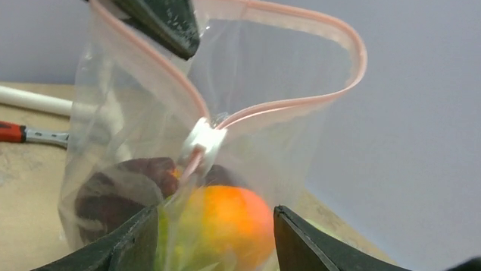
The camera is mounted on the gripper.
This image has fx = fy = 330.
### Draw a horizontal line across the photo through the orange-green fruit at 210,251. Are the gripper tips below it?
No.

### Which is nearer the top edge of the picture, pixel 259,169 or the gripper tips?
Pixel 259,169 is nearer the top of the picture than the gripper tips.

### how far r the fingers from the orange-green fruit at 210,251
The straight-line distance between the gripper tips and the orange-green fruit at 210,251 is 1.8 in.

